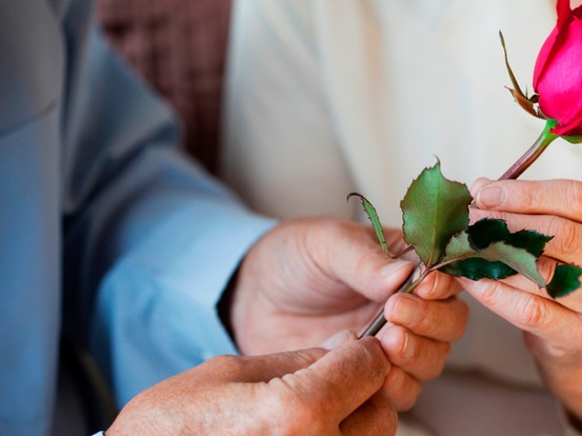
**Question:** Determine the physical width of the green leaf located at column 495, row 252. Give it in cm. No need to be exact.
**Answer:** I'd say 3 cm.

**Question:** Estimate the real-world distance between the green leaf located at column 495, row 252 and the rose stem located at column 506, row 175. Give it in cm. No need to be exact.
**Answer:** Somewhere around 5 cm.

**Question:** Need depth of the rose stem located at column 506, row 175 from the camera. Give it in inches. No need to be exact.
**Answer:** About 22 in from the camera.

